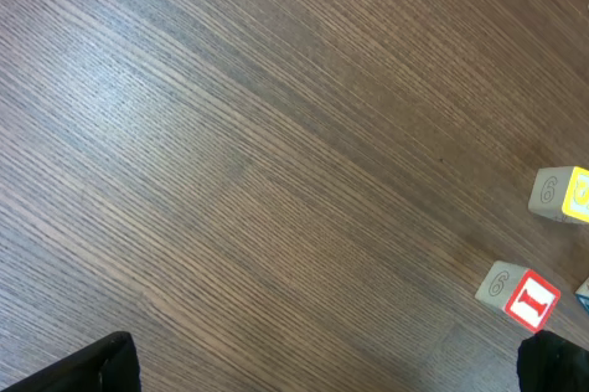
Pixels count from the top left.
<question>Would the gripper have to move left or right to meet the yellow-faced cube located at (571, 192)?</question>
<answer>Right.</answer>
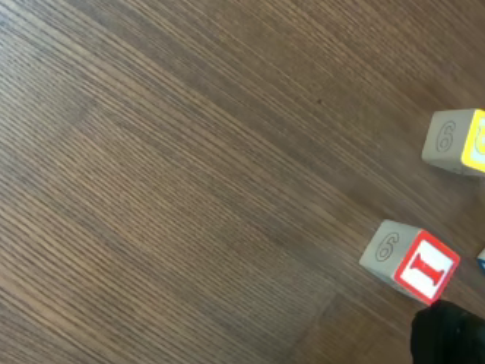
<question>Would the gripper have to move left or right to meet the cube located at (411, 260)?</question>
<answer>Right.</answer>
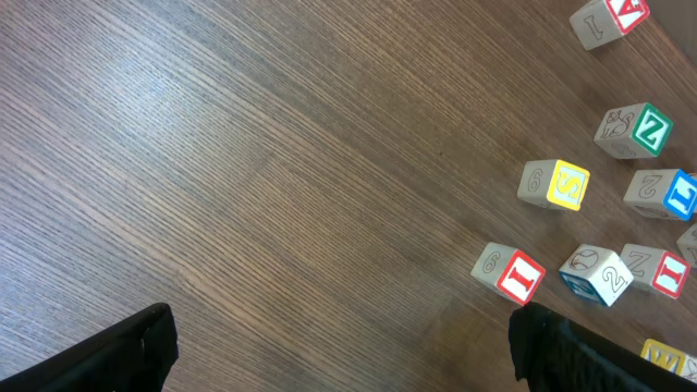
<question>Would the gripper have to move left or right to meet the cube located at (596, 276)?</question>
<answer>Right.</answer>
